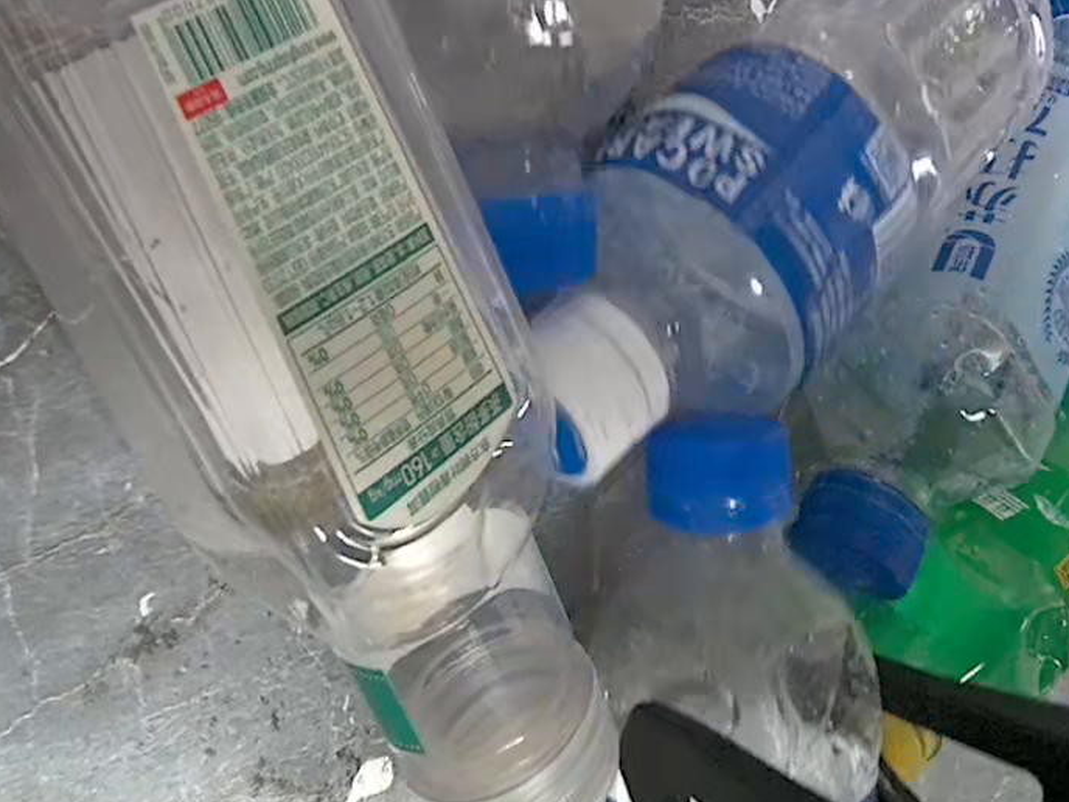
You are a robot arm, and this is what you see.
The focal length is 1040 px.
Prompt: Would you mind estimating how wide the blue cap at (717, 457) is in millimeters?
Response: 30

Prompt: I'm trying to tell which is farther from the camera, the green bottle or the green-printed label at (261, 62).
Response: green bottle

